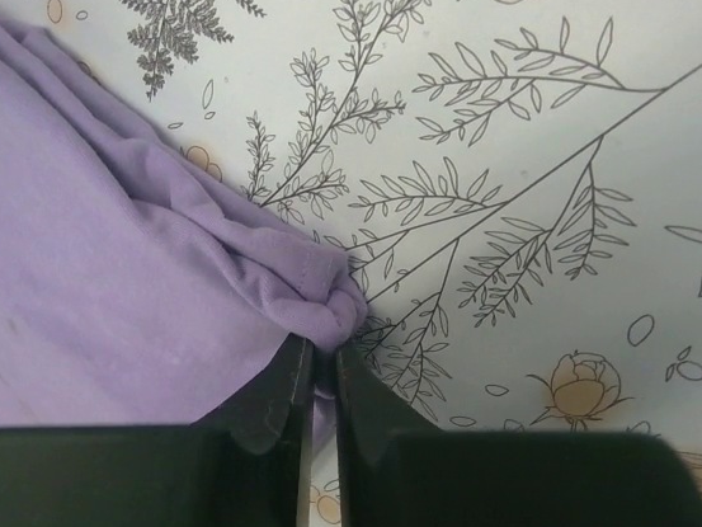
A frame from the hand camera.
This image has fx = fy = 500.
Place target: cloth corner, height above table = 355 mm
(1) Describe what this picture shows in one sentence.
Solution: Two dark gripper fingers pinch the edge of a folded lavender cloth lying on a white surface printed with leafy branches and orange-tinted flowers.
(2) How far away does the lavender t-shirt at (95, 264) sit from the point where this was shot? Answer in a sentence.
Solution: The camera sees the lavender t-shirt at (95, 264) at a depth of 0.164 metres.
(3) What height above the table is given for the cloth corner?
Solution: 355 mm
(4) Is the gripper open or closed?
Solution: The gripper's fingers are nearly closed, pinching something between their tips.
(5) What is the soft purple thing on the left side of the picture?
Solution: It is a piece of lavender fabric, possibly a garment.
